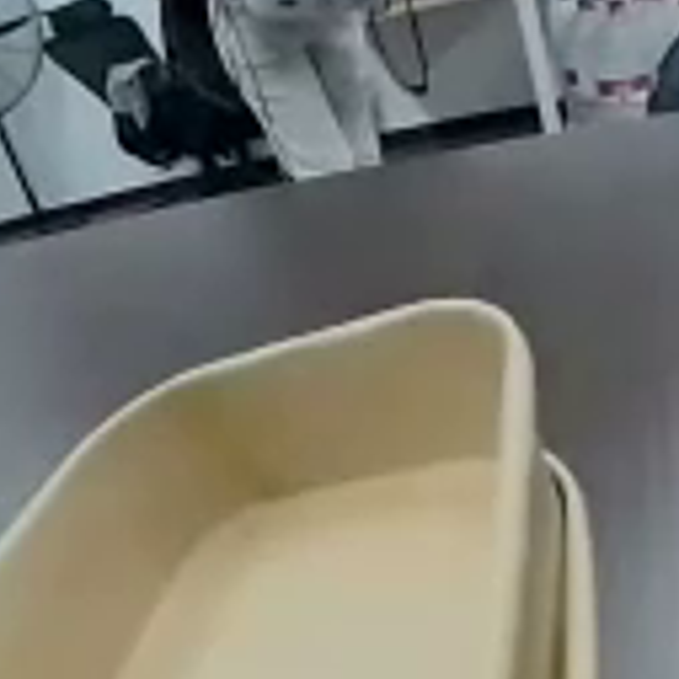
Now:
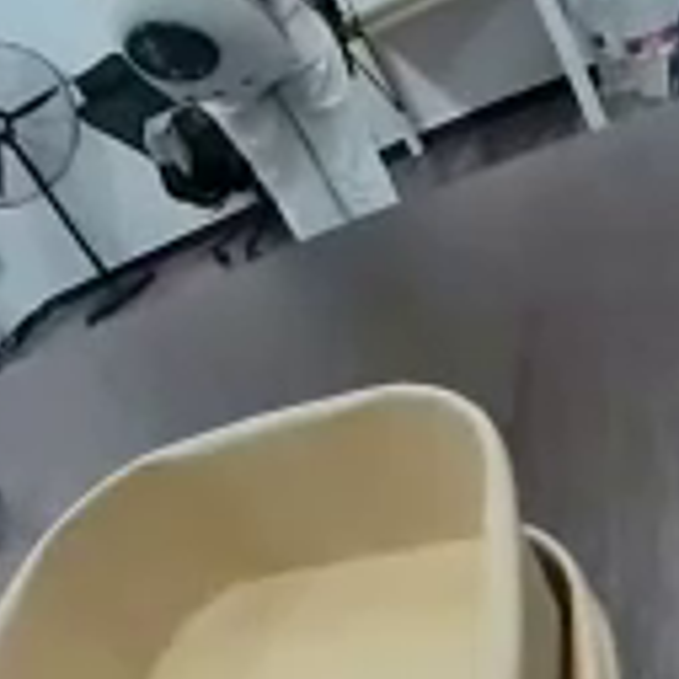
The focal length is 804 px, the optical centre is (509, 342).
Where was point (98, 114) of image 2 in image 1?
[65, 52]
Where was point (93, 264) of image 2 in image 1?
[28, 202]
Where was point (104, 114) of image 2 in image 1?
[70, 53]
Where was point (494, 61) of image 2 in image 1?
[467, 77]
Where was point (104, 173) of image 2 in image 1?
[58, 112]
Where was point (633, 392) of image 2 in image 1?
[594, 347]
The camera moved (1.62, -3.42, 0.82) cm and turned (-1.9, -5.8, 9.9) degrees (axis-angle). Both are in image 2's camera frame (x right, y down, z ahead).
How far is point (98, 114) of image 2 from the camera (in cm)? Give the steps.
Match in image 1: (65, 52)
Lens distortion: too large to triangulate
Depth by eye ≈ 314.2 cm
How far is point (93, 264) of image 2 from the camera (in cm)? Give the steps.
Match in image 1: (28, 202)
Lens distortion: too large to triangulate
Depth by eye ≈ 371.2 cm
